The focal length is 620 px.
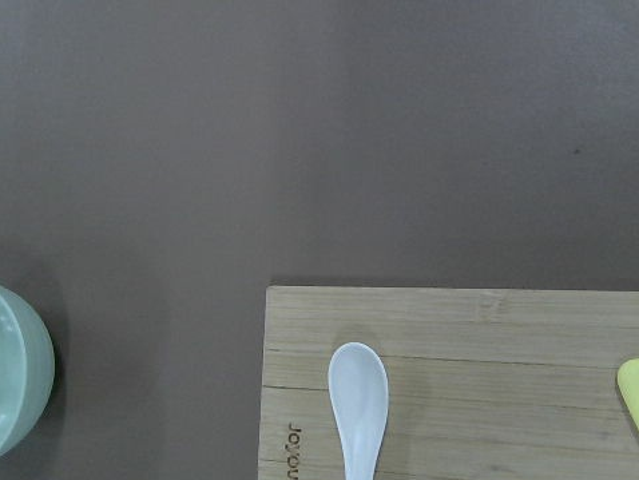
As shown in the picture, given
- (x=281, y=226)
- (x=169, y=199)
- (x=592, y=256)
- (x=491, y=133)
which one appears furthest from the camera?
(x=169, y=199)

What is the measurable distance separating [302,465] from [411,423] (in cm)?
7.3

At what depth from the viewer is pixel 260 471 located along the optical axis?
39.1 cm

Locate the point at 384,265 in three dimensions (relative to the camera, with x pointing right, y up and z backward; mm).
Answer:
(42, -16, -395)

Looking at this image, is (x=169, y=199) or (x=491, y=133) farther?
(x=169, y=199)

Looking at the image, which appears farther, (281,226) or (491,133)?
(281,226)

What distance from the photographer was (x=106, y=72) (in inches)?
19.00

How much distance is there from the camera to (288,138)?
427 mm

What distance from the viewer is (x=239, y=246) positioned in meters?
0.430

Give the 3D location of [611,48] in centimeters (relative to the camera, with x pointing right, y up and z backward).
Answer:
(17.7, 11.6, -36.2)

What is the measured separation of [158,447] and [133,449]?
0.066 ft

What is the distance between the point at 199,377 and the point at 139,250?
10.2 cm

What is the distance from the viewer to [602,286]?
349mm

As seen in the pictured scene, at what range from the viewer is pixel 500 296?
35.4 centimetres

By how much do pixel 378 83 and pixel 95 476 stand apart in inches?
13.23

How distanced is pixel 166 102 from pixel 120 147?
0.049 metres

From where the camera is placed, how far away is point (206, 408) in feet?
1.394

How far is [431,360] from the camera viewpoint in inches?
14.29

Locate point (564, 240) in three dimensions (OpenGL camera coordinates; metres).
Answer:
(0.146, 0.000, -0.359)

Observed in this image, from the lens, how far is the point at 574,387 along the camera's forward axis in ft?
1.097

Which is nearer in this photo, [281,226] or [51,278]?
[281,226]

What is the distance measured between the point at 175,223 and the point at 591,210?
0.915 feet

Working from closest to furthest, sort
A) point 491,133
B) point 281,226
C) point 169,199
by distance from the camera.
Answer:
point 491,133 < point 281,226 < point 169,199
